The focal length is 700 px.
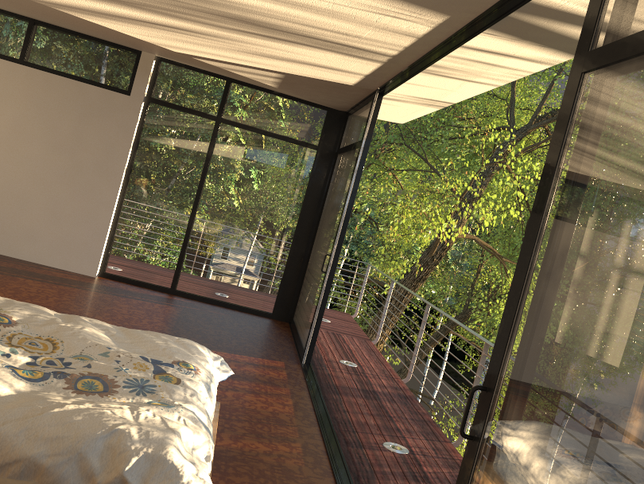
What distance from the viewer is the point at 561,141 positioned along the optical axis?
2.05 meters

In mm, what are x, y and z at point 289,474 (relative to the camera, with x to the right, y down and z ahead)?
(-171, 1211, 3705)

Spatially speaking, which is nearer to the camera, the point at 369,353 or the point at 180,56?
the point at 180,56

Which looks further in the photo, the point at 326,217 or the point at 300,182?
the point at 300,182

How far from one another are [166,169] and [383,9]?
4825mm

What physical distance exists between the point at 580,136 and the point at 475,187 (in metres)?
10.4

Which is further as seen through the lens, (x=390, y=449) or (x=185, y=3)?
(x=390, y=449)

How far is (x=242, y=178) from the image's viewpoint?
25.9 ft

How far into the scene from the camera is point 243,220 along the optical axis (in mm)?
7948

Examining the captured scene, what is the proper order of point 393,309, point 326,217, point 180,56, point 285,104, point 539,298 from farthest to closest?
point 393,309 → point 285,104 → point 326,217 → point 180,56 → point 539,298

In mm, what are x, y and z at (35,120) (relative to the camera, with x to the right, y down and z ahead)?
(-3004, -1276, 7534)

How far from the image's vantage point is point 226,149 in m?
7.86

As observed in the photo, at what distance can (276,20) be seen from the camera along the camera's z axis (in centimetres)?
397

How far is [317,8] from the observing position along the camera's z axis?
11.8ft

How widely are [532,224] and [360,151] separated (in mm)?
4089

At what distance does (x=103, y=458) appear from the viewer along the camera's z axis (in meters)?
2.04

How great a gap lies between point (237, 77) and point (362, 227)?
46.7 metres

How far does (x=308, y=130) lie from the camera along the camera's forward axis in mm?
7938

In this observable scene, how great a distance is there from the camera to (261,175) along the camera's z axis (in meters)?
7.92

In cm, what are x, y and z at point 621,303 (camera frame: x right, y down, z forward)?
(67, 14, 154)

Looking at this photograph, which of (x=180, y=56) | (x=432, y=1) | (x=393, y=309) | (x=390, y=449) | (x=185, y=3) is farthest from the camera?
(x=393, y=309)

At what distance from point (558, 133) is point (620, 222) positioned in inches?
21.3

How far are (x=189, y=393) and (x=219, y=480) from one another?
91 cm
